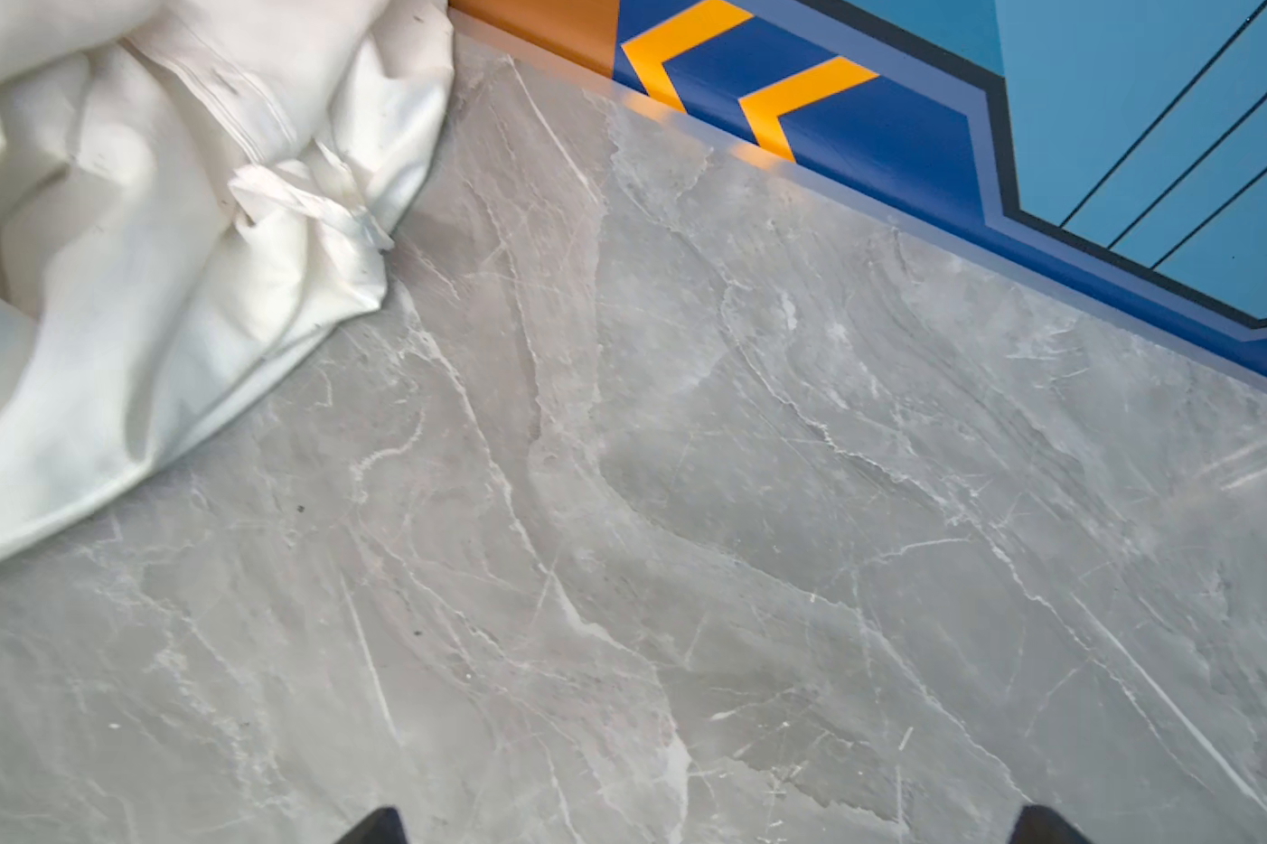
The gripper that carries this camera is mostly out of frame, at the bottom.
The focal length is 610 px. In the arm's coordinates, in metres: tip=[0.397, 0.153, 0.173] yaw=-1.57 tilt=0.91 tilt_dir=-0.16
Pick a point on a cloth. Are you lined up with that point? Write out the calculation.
Cloth: at (148, 143)
Where the gripper would land if lowered vertically: (616, 807)
Error right in the picture: about -0.193 m
Error up in the picture: about 0.213 m
Picture right, in the arm's axes = (cos(yaw), sin(yaw)) = (cos(-1.57), sin(-1.57)) = (0.001, -1.000)
Picture up, in the arm's axes = (-sin(yaw), cos(yaw)) = (1.000, 0.001)
Move = error right * picture right + error up * picture up = -0.193 * (0.001, -1.000) + 0.213 * (1.000, 0.001) = (0.213, 0.193) m
Goal = tip + move = (0.397, 0.153) + (0.213, 0.193) = (0.610, 0.346) m
Distance to move = sqrt(0.213^2 + 0.193^2) = 0.287 m
Lined up (within 0.02 m)? 0.287 >= 0.02, so no
